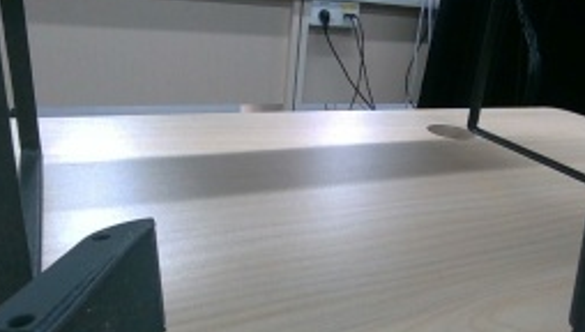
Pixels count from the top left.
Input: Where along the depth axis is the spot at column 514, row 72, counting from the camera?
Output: 1297 millimeters
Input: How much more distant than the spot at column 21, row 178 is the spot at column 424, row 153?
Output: 110 millimeters
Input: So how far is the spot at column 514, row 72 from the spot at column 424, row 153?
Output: 1066 millimeters
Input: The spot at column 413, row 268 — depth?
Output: 220 millimeters
